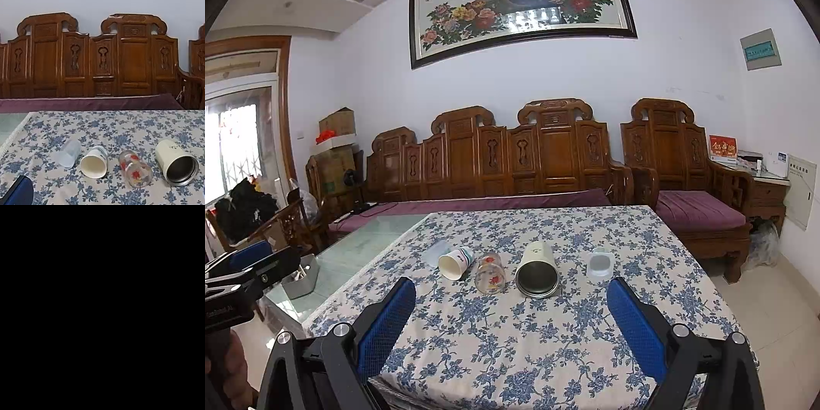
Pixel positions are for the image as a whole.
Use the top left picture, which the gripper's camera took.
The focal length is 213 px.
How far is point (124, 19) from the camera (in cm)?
155.9
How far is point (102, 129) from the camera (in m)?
0.837
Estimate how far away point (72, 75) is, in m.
1.618
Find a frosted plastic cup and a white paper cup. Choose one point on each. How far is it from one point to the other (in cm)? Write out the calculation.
Frosted plastic cup: pixel (69, 153), depth ≈ 58.4 cm
White paper cup: pixel (94, 162), depth ≈ 54.3 cm
Difference in the image plane ≈ 7.8 cm
Depth difference = 58.4 - 54.3 = 4.1 cm
Distance = √(difference in the image plane² + depth difference²) = √(7.8² + 4.1²) = 8.8 cm
